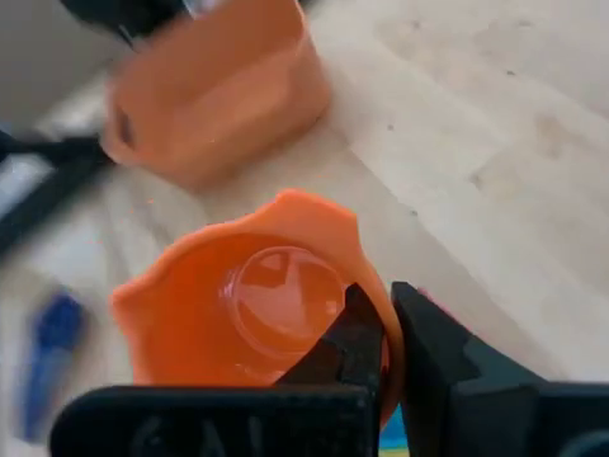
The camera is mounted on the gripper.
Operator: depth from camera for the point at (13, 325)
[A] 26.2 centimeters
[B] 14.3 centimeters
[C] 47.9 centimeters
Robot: [C]
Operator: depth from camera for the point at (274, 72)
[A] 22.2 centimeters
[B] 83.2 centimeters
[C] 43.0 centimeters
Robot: [C]
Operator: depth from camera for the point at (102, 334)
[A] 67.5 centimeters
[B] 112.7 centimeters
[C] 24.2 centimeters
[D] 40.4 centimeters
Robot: [D]
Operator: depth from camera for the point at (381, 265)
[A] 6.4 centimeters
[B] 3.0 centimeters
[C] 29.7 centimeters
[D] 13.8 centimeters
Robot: [C]
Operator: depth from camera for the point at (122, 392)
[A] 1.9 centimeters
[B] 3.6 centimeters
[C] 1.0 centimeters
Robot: [B]
